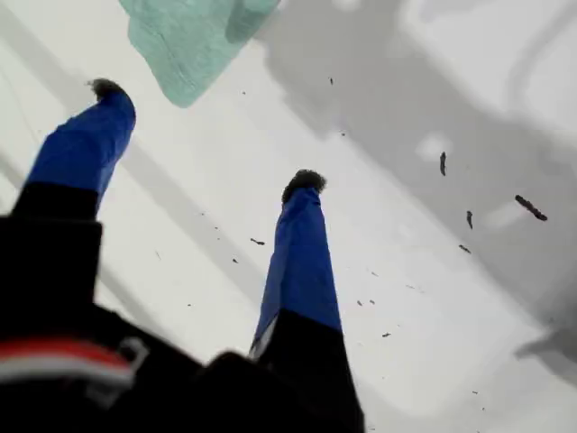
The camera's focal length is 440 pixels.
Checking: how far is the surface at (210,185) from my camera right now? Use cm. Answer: Roughly 27.8 cm.
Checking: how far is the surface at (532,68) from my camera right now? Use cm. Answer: Roughly 16.4 cm.
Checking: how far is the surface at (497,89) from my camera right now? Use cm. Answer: Roughly 17.3 cm.
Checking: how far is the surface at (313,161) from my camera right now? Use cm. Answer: Roughly 23.2 cm.
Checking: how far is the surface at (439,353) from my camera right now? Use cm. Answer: Roughly 25.2 cm.
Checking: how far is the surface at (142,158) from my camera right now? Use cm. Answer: Roughly 29.7 cm.
